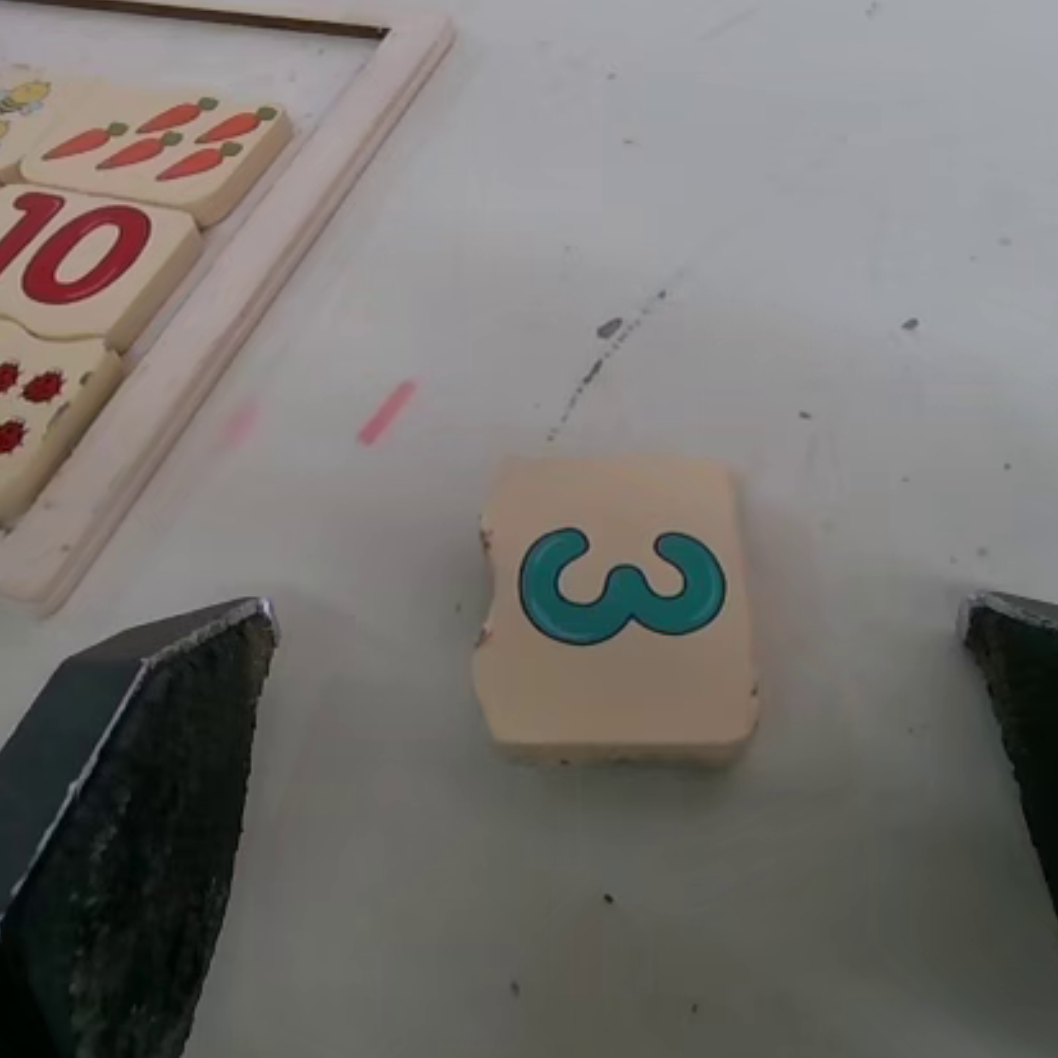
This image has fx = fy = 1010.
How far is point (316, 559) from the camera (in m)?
0.113
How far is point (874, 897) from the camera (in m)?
0.088
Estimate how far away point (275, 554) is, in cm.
11.4
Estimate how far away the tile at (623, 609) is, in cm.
10.3
